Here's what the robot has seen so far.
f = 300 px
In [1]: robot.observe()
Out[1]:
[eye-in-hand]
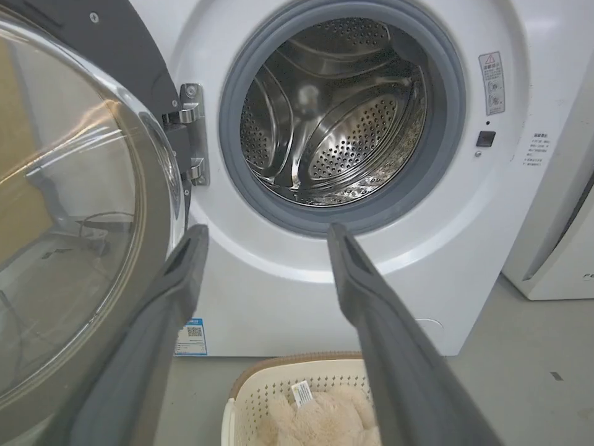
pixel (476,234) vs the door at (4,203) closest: door at (4,203)
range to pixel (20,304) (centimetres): 23.2
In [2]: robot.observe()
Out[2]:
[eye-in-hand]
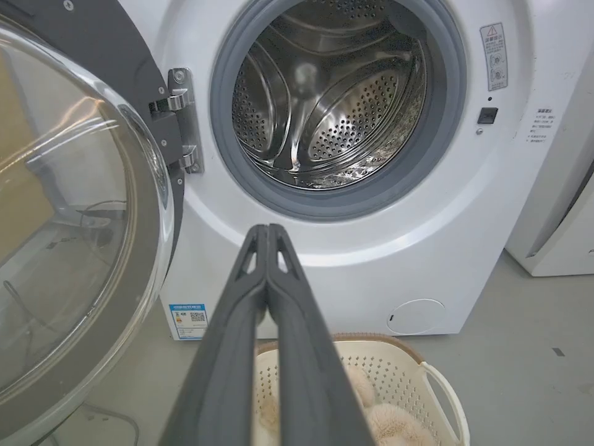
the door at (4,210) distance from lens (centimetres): 20.1
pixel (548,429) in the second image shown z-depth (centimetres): 53.8
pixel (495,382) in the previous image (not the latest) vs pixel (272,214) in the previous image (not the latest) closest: pixel (272,214) in the previous image (not the latest)
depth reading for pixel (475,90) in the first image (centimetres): 40.5
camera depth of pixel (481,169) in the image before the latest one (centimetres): 46.3
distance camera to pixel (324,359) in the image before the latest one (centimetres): 50.2
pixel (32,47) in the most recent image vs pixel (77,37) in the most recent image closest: pixel (32,47) in the most recent image
